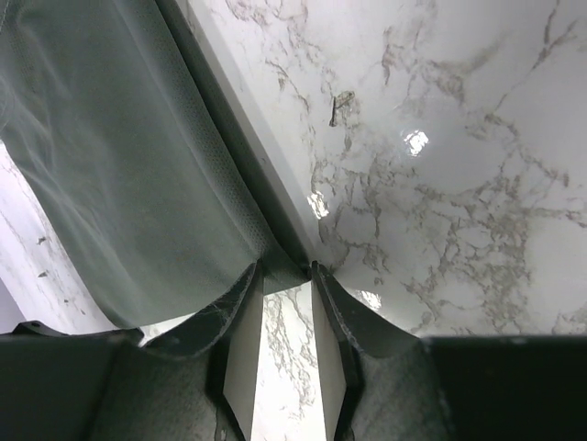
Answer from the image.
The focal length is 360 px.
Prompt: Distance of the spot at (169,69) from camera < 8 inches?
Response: Yes.

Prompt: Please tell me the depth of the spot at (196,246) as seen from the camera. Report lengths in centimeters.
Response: 19 centimeters.

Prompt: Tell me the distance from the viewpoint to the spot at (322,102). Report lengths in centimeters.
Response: 12 centimeters.

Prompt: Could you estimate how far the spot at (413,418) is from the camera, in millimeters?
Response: 39 millimeters.

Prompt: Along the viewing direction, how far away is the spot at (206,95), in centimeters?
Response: 15 centimeters.

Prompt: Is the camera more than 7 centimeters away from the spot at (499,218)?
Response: Yes.

